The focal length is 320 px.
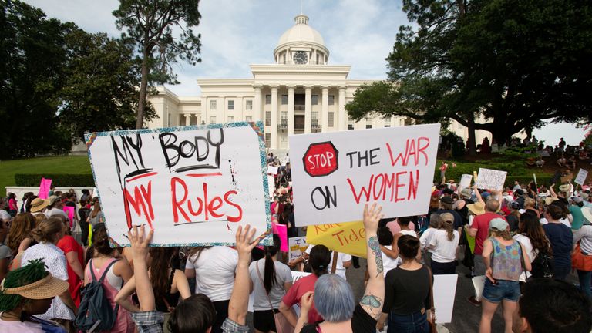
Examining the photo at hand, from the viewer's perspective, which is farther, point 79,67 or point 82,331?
point 79,67

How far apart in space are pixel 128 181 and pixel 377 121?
5040cm

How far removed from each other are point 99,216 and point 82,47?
29029mm

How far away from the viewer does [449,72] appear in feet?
77.3

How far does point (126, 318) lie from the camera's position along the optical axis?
272cm

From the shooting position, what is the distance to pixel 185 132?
213 cm

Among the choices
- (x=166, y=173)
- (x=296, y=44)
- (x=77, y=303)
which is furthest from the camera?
(x=296, y=44)

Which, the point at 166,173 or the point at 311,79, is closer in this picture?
the point at 166,173

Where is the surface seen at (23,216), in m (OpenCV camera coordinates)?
(-3.56, 0.66, 4.12)

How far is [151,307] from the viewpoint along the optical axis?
1.93 meters

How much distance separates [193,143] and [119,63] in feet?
101

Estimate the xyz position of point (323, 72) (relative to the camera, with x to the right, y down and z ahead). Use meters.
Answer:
(4.18, -14.42, 48.19)

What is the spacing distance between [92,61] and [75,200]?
23.0 metres

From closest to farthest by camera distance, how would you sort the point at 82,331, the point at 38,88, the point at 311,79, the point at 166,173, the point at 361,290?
the point at 166,173 < the point at 82,331 < the point at 361,290 < the point at 38,88 < the point at 311,79

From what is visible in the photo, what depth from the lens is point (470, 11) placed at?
21.7 m

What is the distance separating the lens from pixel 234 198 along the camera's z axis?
2.09 metres

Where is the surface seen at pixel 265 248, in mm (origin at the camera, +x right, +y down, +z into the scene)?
(-290, 782, 3006)

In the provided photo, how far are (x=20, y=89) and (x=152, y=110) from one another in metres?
12.5

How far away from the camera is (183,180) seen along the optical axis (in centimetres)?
218

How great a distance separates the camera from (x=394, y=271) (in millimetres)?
2725

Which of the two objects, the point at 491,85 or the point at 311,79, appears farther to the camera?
the point at 311,79

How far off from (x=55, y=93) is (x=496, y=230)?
33306 millimetres

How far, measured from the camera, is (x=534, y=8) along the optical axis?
1608 cm
